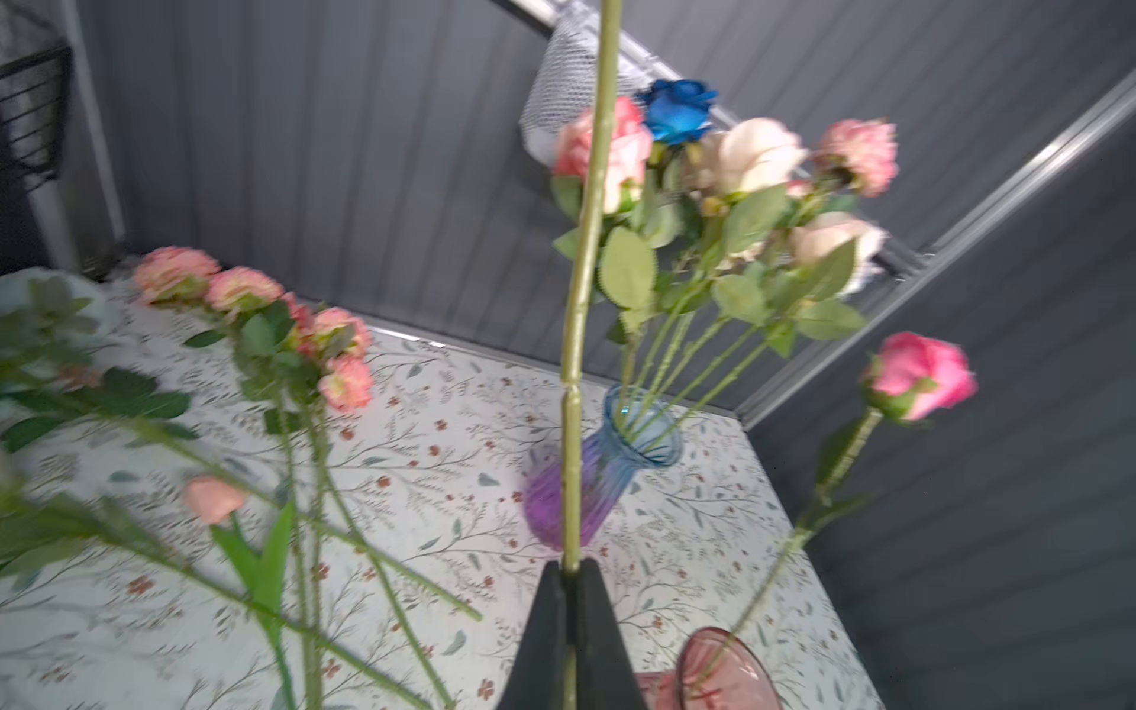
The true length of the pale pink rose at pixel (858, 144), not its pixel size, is 74mm.
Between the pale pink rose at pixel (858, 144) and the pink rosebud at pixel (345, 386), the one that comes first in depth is the pale pink rose.
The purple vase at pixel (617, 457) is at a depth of 420mm.
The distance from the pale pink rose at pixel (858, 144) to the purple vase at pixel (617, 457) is 363mm.
